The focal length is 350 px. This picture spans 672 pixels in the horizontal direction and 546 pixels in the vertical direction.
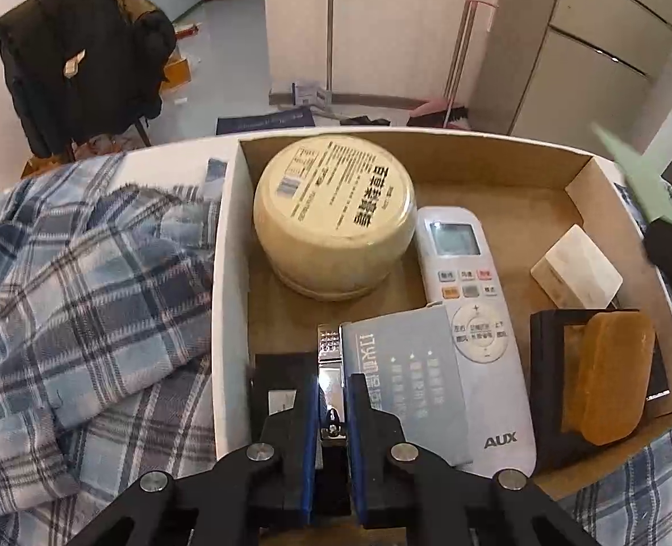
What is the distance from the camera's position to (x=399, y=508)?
6.0 centimetres

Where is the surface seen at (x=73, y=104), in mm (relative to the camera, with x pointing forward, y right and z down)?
(842, -893, -599)

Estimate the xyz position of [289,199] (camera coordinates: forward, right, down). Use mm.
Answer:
(136, -18, -29)

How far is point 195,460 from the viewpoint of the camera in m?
0.13

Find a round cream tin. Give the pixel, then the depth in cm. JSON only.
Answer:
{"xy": [336, 215], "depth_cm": 13.4}

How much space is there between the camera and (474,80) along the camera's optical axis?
1.33 m

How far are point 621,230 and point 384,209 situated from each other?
16.9cm

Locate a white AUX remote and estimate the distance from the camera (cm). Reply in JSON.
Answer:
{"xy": [475, 320], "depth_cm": 14.9}

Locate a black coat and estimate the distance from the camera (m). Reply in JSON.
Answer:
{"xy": [77, 58], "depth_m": 0.732}

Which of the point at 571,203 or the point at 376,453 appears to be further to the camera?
the point at 571,203

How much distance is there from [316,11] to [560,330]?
146.1cm

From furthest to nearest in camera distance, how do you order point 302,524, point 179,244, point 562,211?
1. point 562,211
2. point 179,244
3. point 302,524

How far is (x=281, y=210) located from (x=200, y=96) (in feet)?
6.10

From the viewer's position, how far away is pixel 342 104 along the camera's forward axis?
1.50 meters

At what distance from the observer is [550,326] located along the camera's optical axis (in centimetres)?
13.1

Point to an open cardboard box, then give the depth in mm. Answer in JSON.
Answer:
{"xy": [230, 263], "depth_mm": 137}

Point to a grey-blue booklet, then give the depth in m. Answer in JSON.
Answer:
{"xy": [407, 365], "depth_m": 0.126}

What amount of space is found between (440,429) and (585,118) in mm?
1361

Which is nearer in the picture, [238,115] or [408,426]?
[408,426]

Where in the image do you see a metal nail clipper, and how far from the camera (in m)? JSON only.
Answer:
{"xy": [328, 359], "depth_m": 0.134}

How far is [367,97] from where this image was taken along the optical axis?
1.47 meters

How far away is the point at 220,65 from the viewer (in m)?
1.81

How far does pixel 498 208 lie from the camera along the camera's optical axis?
0.20 meters
